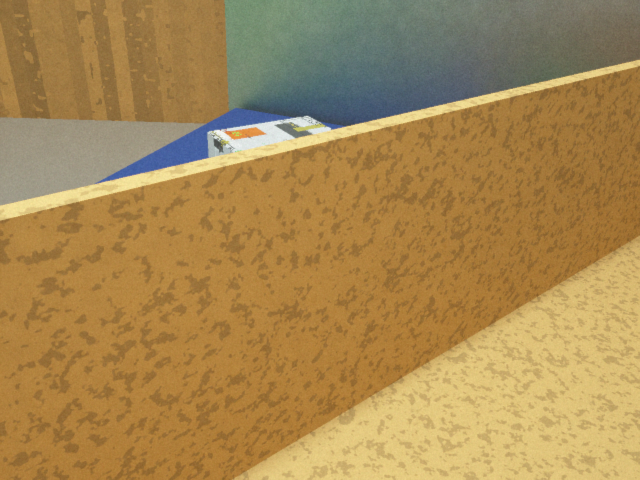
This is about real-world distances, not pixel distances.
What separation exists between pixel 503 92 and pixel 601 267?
6.62 inches

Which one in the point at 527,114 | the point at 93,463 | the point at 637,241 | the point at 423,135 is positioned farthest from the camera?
the point at 637,241

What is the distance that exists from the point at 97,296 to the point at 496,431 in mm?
162

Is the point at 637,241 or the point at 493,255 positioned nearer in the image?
the point at 493,255

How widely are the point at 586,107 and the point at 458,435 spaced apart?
0.495 feet

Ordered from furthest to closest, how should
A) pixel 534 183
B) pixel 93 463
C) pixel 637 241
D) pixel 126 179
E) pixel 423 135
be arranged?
pixel 637 241 > pixel 534 183 > pixel 423 135 > pixel 93 463 > pixel 126 179

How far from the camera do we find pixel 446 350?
0.262 meters

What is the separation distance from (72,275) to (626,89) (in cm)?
25.6

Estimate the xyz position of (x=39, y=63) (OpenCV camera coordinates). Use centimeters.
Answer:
(-151.3, -95.2, 306.8)

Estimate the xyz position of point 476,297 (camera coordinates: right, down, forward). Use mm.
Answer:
(71, 26, 259)

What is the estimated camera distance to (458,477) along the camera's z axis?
20.3 cm

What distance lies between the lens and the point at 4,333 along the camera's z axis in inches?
4.87

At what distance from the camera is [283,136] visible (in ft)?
0.990

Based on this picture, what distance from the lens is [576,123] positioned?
0.819 ft

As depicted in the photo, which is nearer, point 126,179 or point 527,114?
point 126,179

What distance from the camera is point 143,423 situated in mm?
161

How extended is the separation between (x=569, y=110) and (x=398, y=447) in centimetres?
15.5

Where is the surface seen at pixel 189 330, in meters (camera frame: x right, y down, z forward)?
(-0.036, 0.025, 0.157)

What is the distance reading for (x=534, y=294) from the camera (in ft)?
0.984

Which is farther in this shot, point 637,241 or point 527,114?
point 637,241

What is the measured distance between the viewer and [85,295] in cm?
13.2

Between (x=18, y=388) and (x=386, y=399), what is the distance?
145mm

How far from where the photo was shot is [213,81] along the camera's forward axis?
3.146 metres
